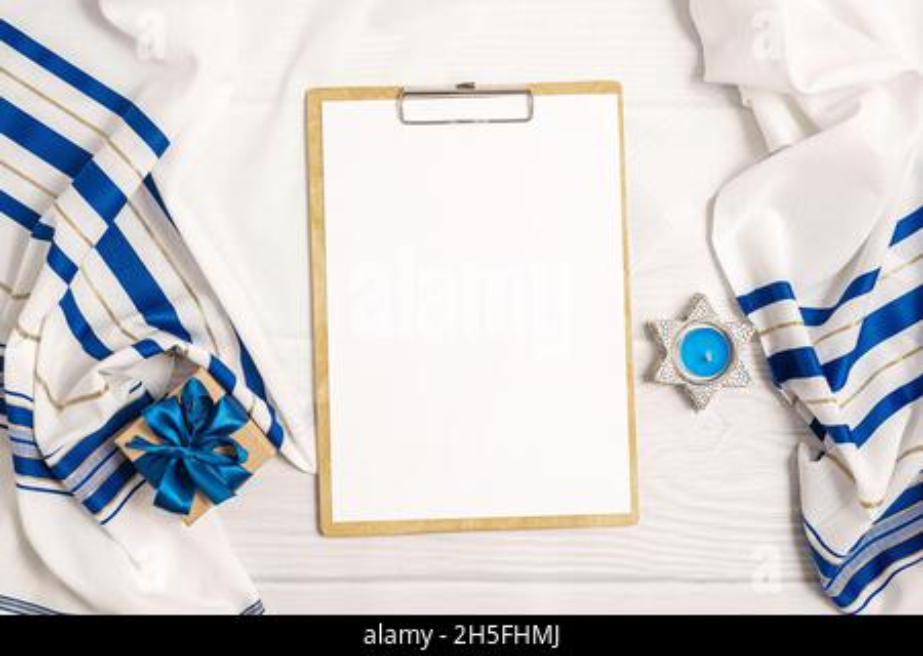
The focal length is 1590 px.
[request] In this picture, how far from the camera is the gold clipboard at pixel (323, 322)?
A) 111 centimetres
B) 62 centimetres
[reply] A
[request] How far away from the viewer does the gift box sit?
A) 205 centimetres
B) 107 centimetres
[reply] B
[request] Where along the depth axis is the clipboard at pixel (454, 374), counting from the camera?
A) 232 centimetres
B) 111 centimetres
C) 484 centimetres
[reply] B
